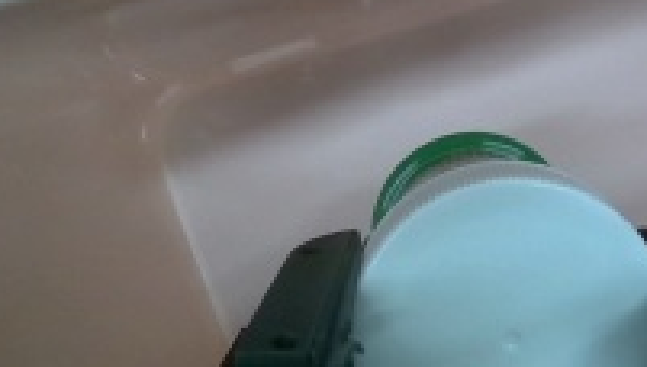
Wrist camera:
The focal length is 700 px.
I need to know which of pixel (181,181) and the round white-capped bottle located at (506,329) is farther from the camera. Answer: pixel (181,181)
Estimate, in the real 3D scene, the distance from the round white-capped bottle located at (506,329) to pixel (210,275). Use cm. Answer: 13.0
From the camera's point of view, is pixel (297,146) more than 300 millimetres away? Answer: No.
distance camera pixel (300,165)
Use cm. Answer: 19.6
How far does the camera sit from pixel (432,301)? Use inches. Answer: 3.4
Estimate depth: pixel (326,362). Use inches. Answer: 3.0
